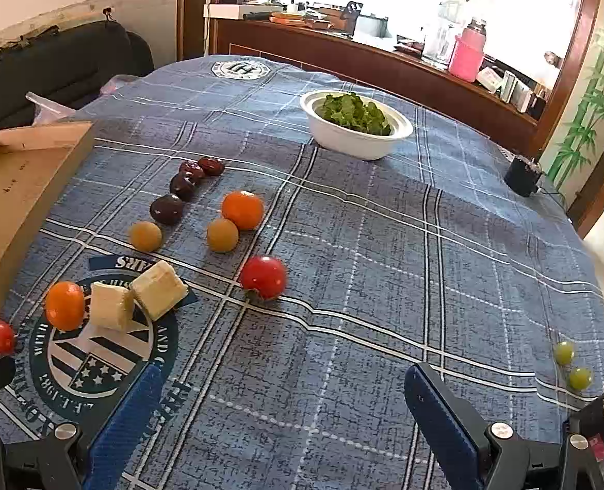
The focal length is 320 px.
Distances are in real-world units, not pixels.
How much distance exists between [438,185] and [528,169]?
20.1cm

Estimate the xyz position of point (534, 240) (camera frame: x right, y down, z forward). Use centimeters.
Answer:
(31.3, -1.5, 34.4)

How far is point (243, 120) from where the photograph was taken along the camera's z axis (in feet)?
1.415

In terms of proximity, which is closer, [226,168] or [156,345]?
[156,345]

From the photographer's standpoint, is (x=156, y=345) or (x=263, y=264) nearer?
(x=156, y=345)

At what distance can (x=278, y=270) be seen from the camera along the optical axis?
0.218 m

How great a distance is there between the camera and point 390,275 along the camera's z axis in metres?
0.266

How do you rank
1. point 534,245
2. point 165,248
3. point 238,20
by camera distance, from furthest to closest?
1. point 238,20
2. point 534,245
3. point 165,248

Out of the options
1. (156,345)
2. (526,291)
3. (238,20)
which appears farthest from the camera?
(238,20)

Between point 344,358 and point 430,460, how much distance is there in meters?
0.092

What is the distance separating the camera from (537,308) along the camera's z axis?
268 mm

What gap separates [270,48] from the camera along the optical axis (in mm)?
930

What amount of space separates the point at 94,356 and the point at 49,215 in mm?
183

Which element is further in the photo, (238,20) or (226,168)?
(238,20)

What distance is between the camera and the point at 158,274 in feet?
0.638

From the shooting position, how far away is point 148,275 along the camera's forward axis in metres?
0.193

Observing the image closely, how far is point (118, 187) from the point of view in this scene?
294 mm

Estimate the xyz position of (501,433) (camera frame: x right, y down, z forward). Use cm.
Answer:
(5.4, 4.8, 6.1)

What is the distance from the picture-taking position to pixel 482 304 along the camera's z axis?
0.853 feet

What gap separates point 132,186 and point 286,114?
26.9 centimetres

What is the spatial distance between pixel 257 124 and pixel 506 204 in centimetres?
38.2

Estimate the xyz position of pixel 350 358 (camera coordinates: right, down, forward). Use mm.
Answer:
(33, 75, 201)

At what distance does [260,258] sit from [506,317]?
23.5 cm
